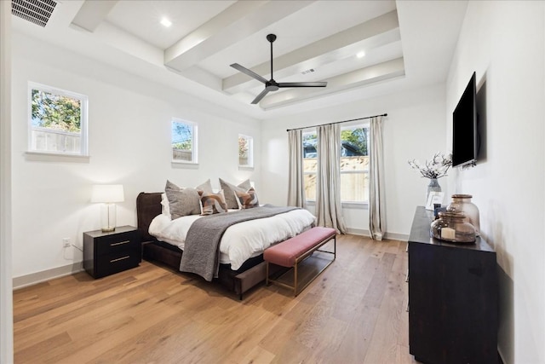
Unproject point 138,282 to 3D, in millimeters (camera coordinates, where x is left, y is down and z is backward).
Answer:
(1552, 1162, -2701)

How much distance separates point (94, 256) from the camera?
2.75m

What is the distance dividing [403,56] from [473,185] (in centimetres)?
216

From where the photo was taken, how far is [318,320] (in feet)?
6.51

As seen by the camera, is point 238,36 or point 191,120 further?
point 191,120

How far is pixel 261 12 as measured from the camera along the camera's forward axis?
89.4 inches

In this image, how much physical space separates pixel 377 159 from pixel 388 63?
1670mm

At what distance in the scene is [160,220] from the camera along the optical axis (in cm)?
336

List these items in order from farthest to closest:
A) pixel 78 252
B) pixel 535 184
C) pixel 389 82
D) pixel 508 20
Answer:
pixel 389 82 > pixel 78 252 > pixel 508 20 > pixel 535 184

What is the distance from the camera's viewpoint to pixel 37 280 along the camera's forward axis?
267 cm

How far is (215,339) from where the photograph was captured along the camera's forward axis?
5.76ft

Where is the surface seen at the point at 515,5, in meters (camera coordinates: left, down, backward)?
(-1.23, -0.89, -1.19)

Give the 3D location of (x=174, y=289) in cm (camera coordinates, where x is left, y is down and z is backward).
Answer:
(107, 117, -254)

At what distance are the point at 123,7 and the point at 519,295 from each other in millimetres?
4010

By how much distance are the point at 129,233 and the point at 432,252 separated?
10.8ft

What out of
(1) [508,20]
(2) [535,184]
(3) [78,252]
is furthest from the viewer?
(3) [78,252]

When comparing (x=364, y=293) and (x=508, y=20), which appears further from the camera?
(x=364, y=293)

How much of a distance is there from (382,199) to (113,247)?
4398 millimetres

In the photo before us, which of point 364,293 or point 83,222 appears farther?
point 83,222

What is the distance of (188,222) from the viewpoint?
2.97m

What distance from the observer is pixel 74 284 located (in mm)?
2652

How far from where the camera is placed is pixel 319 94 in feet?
14.6

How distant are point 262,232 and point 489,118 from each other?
2192mm
